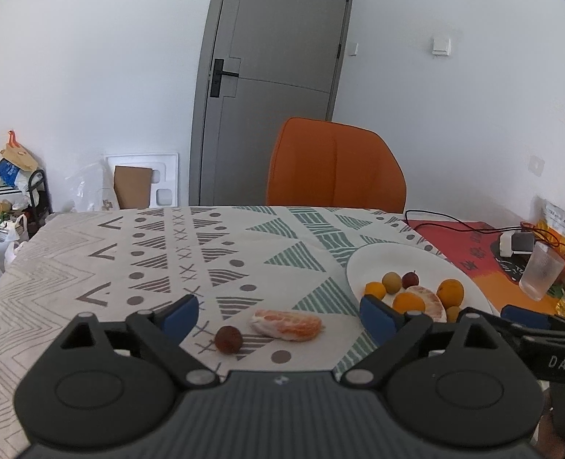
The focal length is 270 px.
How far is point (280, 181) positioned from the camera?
0.670m

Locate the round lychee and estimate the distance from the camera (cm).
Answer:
(228, 339), 20.8 cm

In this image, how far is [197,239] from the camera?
365 millimetres

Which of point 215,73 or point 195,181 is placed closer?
point 215,73

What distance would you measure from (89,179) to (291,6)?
5.032 feet

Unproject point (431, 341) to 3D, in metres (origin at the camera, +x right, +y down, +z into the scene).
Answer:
(0.053, 0.040, 0.080)

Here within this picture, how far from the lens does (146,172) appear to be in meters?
1.411

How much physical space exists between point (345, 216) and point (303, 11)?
4.935 ft

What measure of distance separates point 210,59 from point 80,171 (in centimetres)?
95.4

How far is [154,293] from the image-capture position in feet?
0.833

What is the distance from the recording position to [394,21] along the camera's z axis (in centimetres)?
99.2

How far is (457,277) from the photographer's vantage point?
320 mm

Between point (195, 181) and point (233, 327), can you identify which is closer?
point (233, 327)

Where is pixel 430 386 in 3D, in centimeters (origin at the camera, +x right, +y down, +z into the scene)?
(3.6, 3.8, 5.0)

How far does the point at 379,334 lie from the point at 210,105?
1560 mm

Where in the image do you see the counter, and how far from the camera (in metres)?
(101, 274), 0.262 metres

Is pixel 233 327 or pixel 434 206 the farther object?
pixel 434 206

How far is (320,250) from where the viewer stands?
0.388m

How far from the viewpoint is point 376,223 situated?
0.512 m
